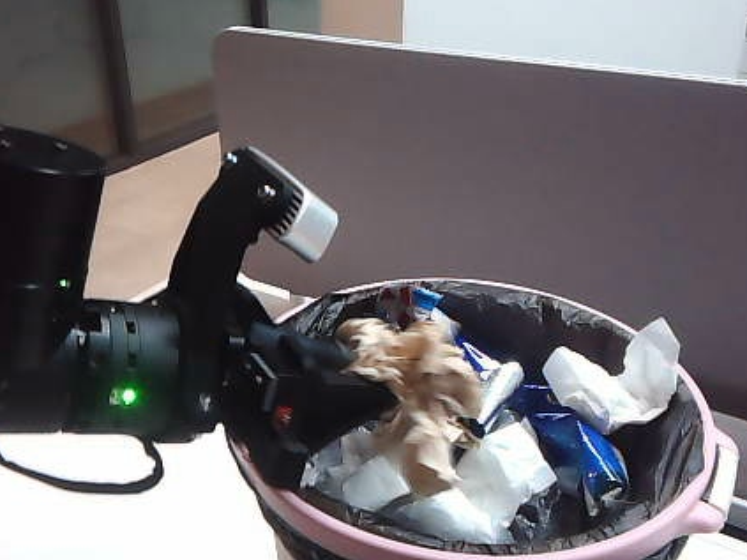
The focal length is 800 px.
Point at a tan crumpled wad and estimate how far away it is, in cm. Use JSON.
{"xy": [417, 389], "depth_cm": 41.5}
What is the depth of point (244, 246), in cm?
34.3
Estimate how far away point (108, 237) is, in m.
3.101
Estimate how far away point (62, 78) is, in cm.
346.2
